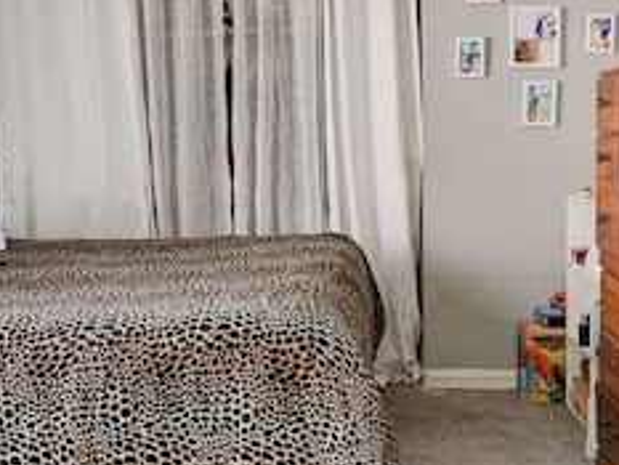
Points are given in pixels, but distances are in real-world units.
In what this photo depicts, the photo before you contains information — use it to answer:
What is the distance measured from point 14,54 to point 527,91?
7.94ft

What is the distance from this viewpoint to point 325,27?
11.9ft

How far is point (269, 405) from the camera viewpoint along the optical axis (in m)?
1.99

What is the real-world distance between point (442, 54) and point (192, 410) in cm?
224

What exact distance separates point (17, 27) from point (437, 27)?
78.1 inches

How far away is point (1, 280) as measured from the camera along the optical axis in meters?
2.57

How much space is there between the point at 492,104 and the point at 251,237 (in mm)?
1286

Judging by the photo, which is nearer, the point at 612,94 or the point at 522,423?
the point at 612,94

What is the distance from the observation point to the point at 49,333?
203cm

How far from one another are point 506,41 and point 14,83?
2320mm

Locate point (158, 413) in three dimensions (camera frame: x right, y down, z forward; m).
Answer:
(-0.36, 0.42, 2.00)

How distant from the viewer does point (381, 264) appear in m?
3.75

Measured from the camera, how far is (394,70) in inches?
142

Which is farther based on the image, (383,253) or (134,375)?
(383,253)

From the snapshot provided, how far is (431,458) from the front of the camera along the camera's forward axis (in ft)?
9.88

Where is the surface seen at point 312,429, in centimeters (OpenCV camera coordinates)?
(1, 46, 198)

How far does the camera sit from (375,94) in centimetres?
364

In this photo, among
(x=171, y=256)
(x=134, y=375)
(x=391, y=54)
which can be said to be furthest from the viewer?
(x=391, y=54)

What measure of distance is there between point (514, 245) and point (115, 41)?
210cm

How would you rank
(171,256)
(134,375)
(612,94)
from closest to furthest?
(134,375) < (612,94) < (171,256)

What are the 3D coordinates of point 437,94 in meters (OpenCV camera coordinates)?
(0.60, -0.66, 3.66)

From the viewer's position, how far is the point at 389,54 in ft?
11.8
